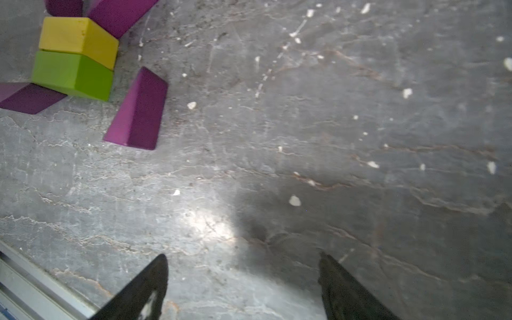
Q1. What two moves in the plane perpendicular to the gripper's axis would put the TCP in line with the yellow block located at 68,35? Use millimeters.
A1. 157 millimeters left / 109 millimeters up.

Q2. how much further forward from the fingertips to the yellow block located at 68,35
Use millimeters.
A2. 121 millimeters.

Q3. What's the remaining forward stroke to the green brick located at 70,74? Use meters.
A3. 0.103 meters.

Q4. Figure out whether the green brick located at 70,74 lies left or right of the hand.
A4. Left.

